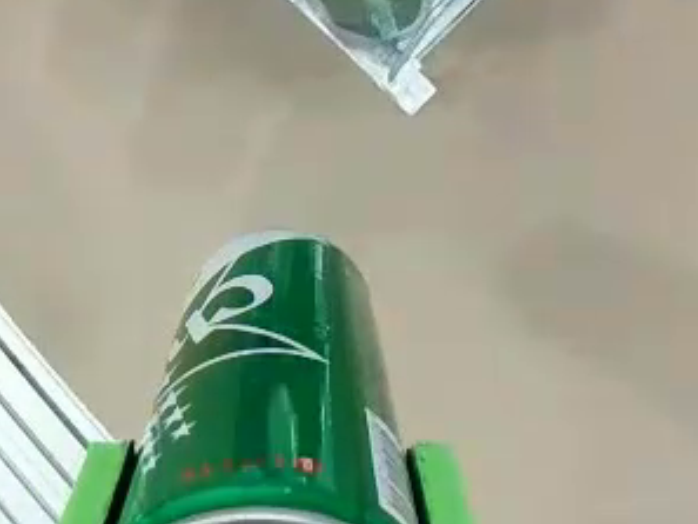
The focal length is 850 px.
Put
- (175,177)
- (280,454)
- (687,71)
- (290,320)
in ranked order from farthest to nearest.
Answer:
(175,177) → (687,71) → (290,320) → (280,454)

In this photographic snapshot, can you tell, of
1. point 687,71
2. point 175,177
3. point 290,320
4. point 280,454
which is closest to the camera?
point 280,454

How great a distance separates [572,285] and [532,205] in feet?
0.13

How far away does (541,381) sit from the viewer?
38.4 centimetres

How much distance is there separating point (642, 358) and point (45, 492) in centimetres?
41.4

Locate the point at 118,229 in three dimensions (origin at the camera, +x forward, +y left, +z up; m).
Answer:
(0.407, 0.113, 0.016)

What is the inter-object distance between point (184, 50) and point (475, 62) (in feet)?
0.46

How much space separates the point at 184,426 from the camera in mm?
127

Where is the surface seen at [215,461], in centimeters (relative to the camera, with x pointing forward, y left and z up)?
(11.4, 1.8, -2.8)

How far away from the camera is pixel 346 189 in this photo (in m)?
0.39

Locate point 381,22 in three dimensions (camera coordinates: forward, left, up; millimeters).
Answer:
(327, -14, 95)

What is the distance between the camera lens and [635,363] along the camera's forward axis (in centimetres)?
37.7

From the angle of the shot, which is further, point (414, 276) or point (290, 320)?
point (414, 276)

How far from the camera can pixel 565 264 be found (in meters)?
0.38

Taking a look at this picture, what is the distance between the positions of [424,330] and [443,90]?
11.0 cm

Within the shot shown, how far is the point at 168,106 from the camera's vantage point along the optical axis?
402 millimetres

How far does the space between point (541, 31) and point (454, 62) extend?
0.143 feet

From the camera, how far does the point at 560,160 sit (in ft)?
1.24

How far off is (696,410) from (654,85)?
151 mm

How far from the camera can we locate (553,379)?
1.256ft

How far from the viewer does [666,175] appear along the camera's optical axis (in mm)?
372

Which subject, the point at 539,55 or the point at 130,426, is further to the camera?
the point at 130,426

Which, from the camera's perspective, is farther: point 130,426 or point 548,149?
point 130,426
